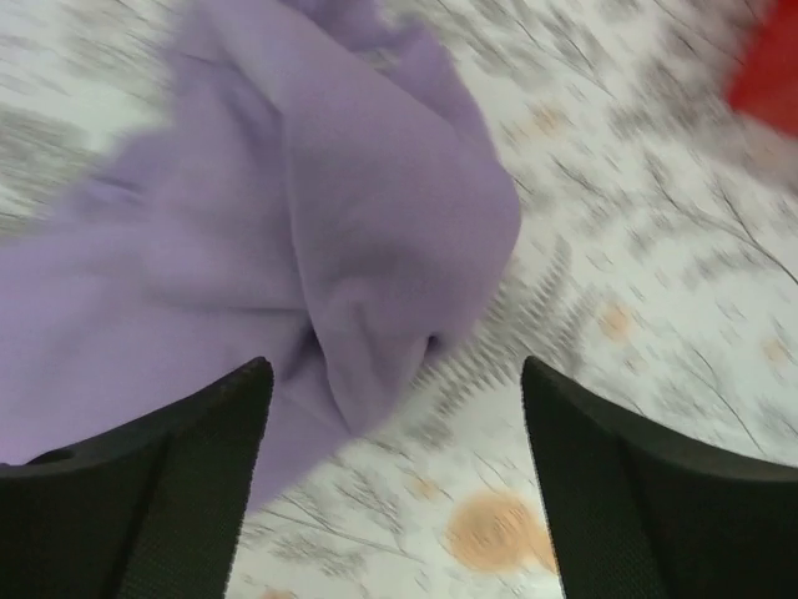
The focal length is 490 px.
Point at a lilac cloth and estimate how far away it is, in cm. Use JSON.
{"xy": [317, 221], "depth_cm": 19.6}
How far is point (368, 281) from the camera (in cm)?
20.2
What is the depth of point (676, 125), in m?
0.212
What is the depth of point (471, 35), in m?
0.205
